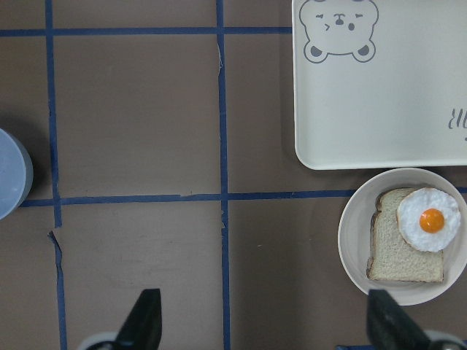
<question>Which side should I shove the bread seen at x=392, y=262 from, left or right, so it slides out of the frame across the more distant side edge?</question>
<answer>Right.</answer>
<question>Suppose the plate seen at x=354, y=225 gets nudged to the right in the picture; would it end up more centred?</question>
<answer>No.</answer>
